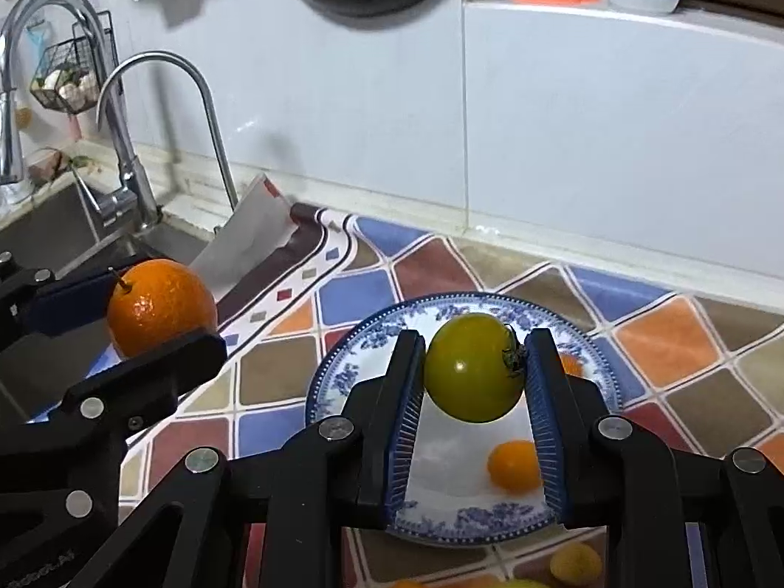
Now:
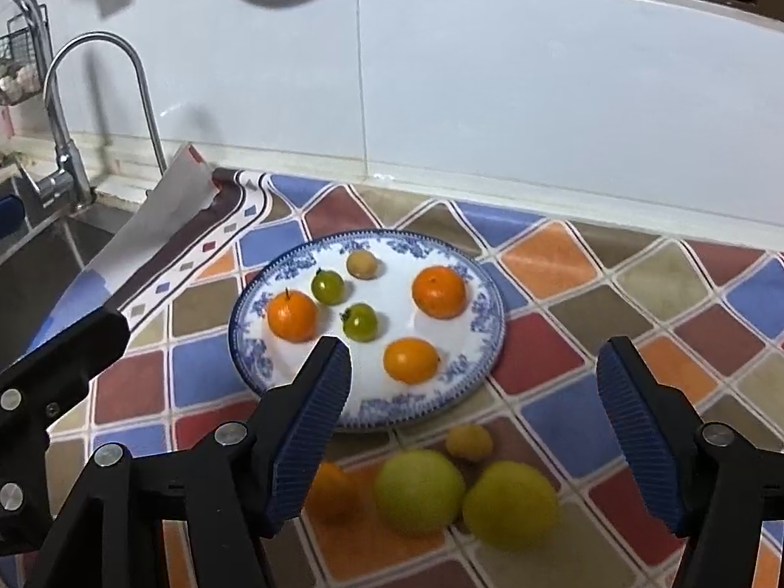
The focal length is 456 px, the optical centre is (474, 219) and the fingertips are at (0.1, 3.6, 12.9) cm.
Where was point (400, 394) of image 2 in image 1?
[503, 504]
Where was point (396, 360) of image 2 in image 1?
[502, 463]
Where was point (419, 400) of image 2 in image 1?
[525, 512]
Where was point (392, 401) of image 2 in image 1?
[493, 512]
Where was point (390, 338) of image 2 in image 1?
[492, 430]
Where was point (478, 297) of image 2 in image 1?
[593, 385]
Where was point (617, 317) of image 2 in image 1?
[736, 409]
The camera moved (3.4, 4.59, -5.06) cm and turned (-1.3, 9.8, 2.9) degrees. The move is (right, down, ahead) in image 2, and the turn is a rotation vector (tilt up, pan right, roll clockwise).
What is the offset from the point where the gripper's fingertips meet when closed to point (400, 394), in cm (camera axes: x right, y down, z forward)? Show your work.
In image 1: (503, 504)
Lens distortion: too large to triangulate
Depth ≈ 28.4 cm
Right of the camera ≈ -4.9 cm
Down from the camera ≈ 11.7 cm
From the fingertips = (right, down, depth) - fingertips = (-4.9, 11.7, 28.4) - (0.1, 3.6, 12.9) = (-5.0, 8.1, 15.5) cm
Between the fingers? no
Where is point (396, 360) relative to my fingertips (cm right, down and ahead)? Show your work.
In image 1: (502, 463)
Lens distortion: too large to triangulate
Depth ≈ 29.1 cm
Right of the camera ≈ -5.2 cm
Down from the camera ≈ 9.4 cm
From the fingertips = (right, down, depth) - fingertips = (-5.2, 9.4, 29.1) - (0.1, 3.6, 12.9) = (-5.3, 5.8, 16.2) cm
Between the fingers? no
